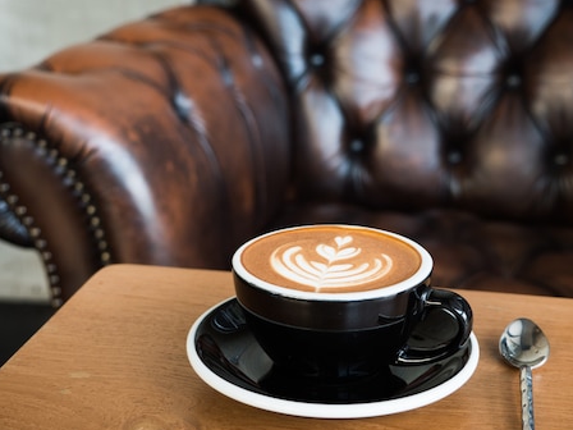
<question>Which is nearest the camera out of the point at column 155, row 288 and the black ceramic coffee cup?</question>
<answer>black ceramic coffee cup</answer>
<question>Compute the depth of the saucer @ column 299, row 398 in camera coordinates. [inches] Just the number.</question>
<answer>23.8</answer>
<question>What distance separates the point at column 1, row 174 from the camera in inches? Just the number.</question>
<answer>36.9</answer>
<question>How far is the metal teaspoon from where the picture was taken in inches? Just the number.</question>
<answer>26.2</answer>
